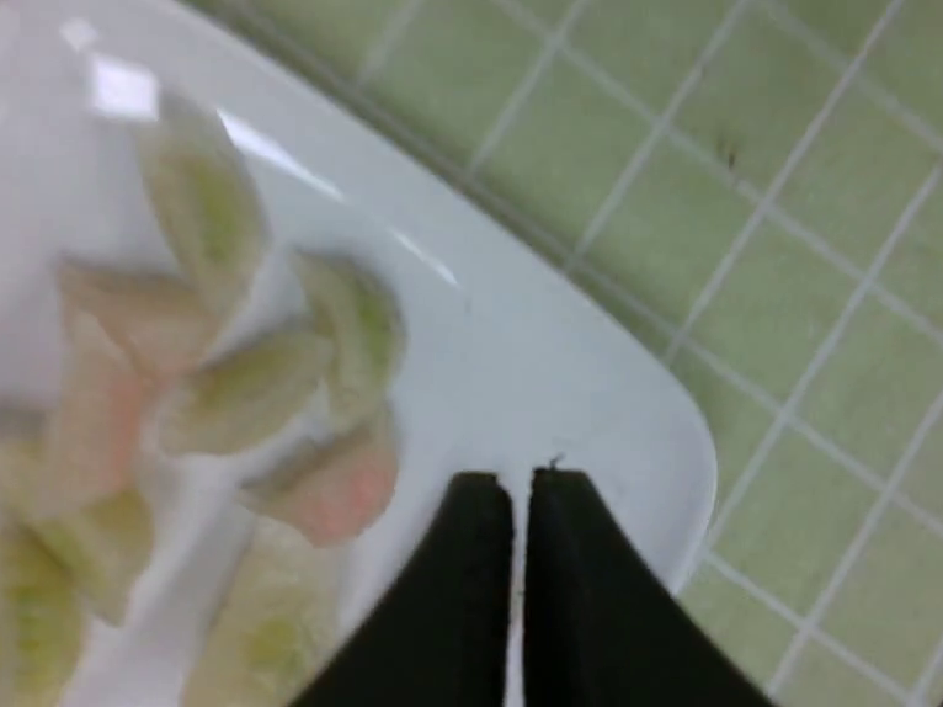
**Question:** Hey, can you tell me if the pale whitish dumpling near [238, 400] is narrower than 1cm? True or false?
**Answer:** false

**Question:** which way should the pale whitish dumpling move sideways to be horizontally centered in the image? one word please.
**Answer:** right

